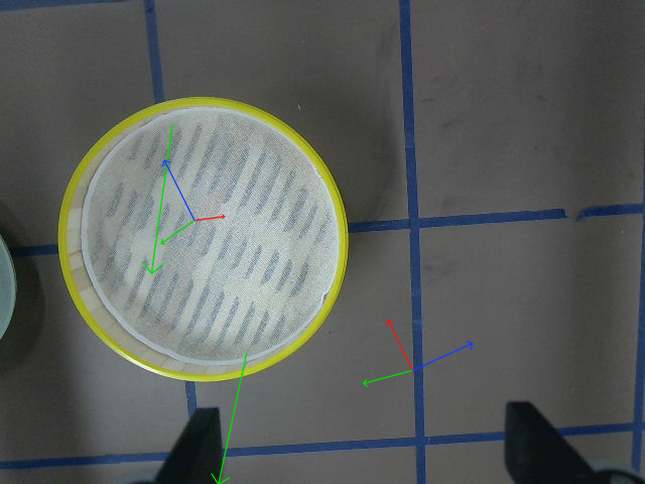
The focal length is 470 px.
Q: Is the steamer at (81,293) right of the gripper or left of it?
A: Left, I think.
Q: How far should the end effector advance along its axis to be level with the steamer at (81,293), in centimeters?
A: Still 22.2 centimeters.
